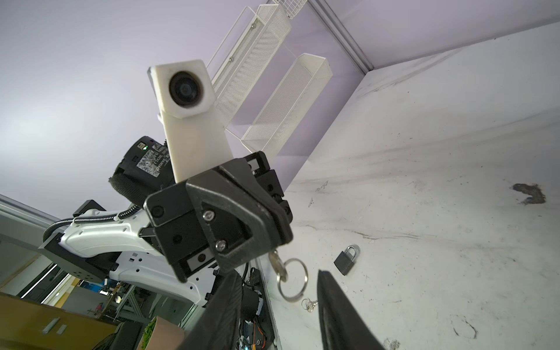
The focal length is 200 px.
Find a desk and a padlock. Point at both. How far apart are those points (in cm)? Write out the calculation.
Desk: at (424, 145), depth ≈ 37.7 cm
Padlock: at (345, 261), depth ≈ 37.0 cm
Gap across the image ≈ 25.8 cm
Depth gap = 37.7 − 37.0 = 0.7 cm
Distance = √(gap across the image² + depth gap²) = √(25.8² + 0.7²) = 25.8 cm
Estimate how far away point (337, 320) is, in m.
0.065
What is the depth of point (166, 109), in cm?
12.6
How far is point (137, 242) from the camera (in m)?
0.284
